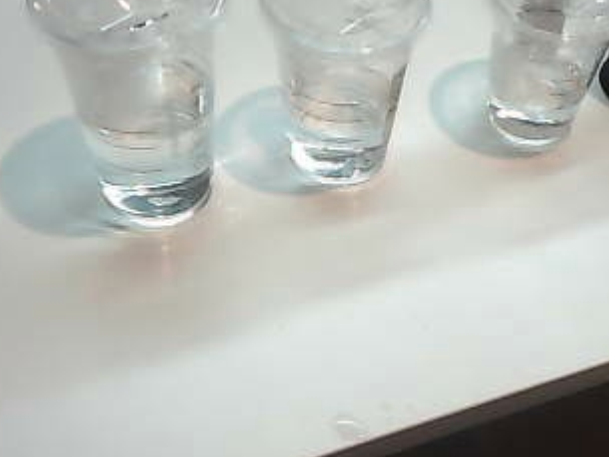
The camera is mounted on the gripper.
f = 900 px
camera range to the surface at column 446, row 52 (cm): 67
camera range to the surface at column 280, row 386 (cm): 49
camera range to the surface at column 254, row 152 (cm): 60
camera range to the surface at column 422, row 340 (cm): 50
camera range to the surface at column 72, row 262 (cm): 54
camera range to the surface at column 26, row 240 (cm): 55
